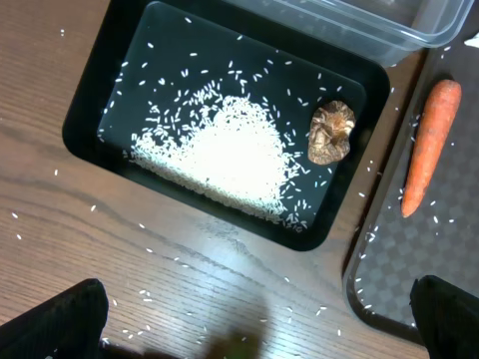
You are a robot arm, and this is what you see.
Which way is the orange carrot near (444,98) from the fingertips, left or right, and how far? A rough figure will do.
Should be 7 in to the right.

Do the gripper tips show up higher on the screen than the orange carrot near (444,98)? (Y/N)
N.

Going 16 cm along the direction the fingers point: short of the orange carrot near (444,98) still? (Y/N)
Y

